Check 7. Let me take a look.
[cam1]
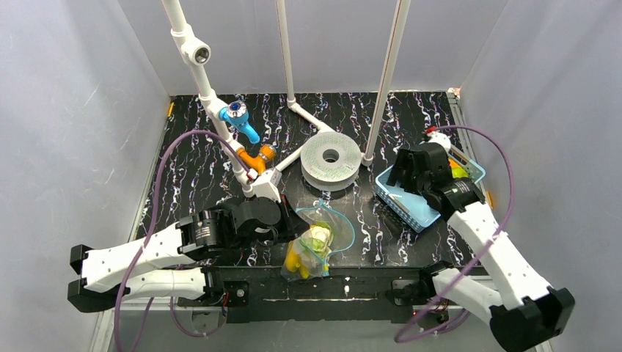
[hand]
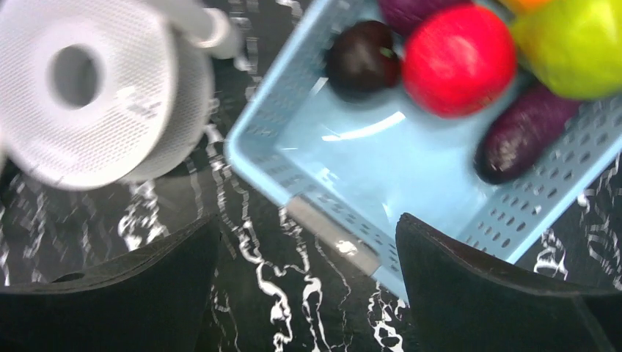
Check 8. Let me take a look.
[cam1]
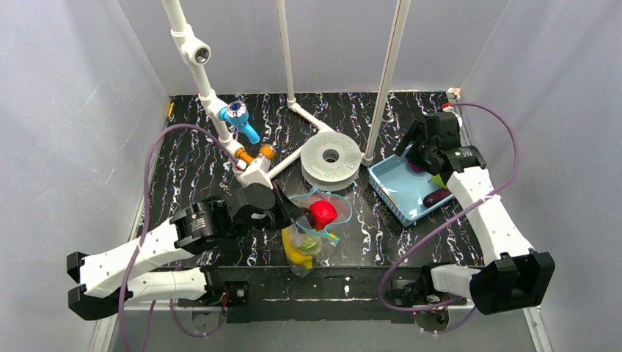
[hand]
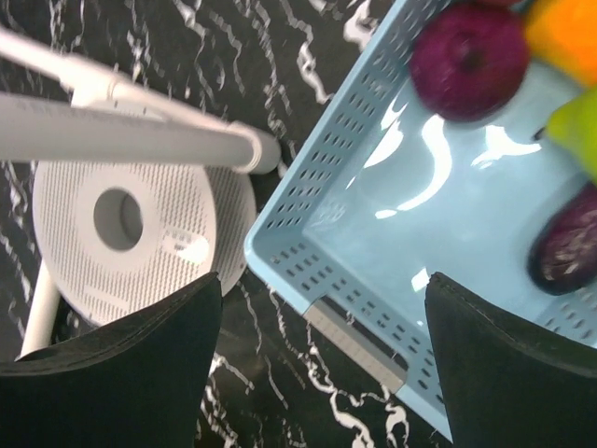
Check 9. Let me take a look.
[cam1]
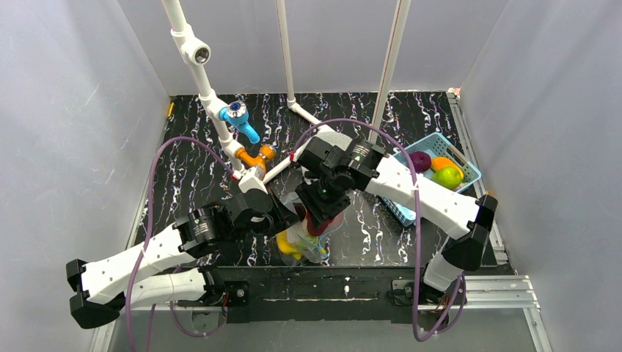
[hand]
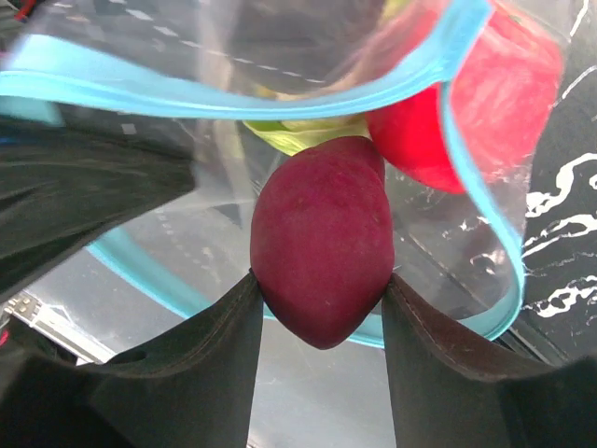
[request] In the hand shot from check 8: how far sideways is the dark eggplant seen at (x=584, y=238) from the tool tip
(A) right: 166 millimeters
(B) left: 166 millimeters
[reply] (A)
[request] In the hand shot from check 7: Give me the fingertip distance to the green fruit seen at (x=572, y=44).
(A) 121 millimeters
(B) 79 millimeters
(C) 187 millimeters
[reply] (C)
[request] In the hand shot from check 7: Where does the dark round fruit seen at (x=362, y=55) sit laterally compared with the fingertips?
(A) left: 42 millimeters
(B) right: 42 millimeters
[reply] (B)
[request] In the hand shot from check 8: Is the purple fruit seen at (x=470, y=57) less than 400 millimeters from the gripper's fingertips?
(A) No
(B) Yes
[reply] (B)
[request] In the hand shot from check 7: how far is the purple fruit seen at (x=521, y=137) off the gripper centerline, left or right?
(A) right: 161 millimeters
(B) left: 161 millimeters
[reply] (A)
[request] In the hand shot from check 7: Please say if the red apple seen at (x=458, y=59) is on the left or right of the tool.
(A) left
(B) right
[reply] (B)
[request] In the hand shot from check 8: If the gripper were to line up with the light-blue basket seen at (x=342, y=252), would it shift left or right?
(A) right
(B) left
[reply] (A)
